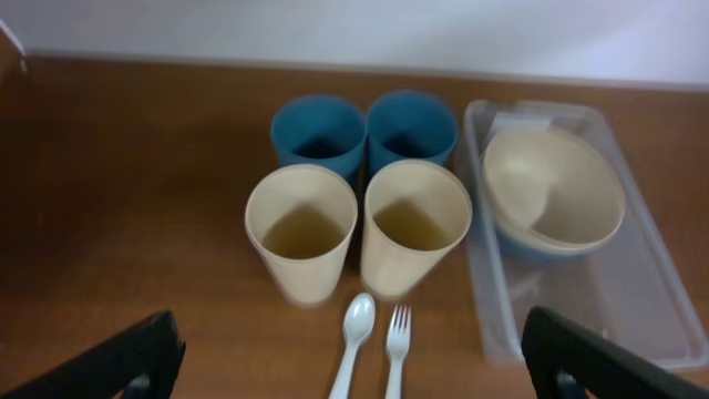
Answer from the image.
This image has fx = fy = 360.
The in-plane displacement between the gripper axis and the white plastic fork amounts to 5 cm to the right and 24 cm down.
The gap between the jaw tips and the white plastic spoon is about 33 cm.
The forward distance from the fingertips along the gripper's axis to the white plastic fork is 24 cm.
